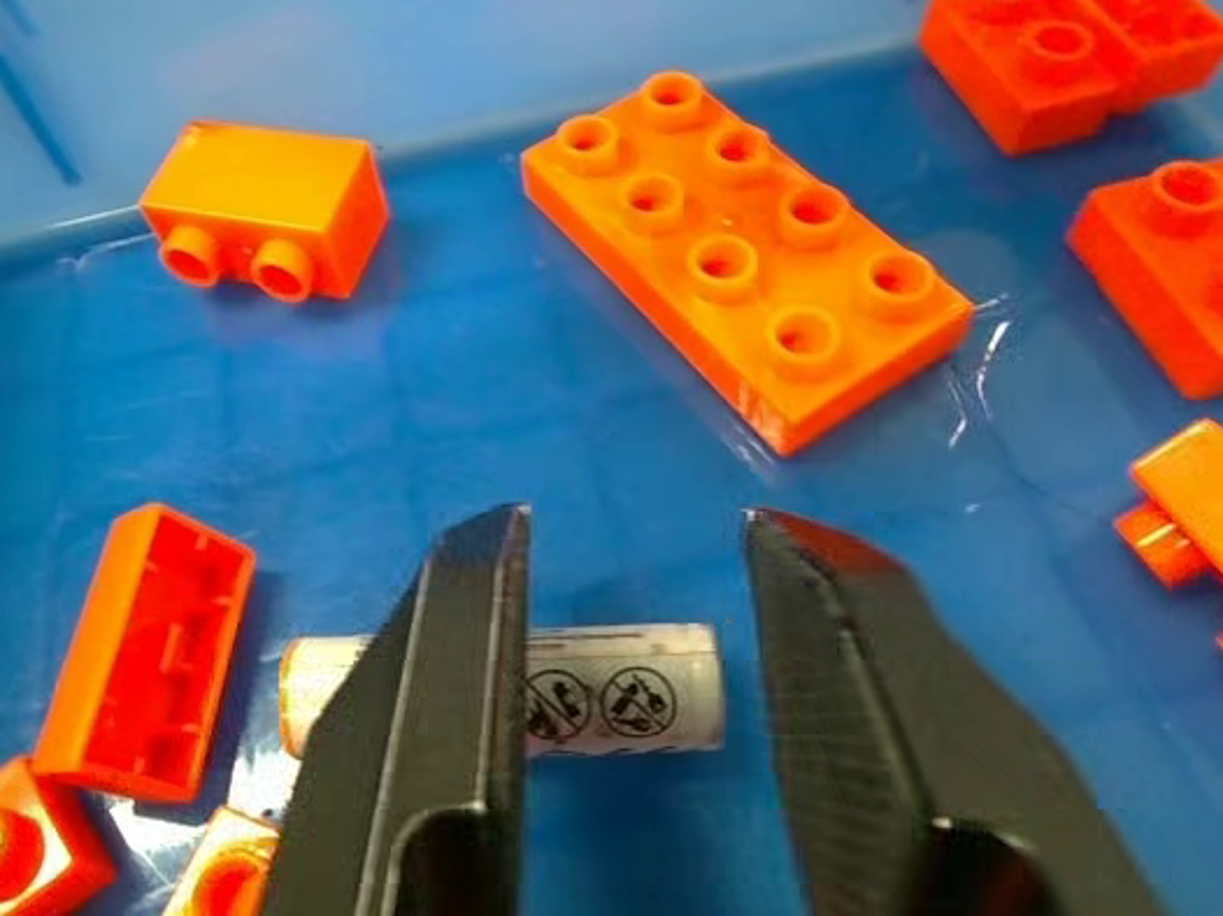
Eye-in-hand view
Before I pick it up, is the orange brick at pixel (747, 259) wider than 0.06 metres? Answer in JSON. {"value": false}
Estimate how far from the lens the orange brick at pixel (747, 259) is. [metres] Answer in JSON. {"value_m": 0.13}
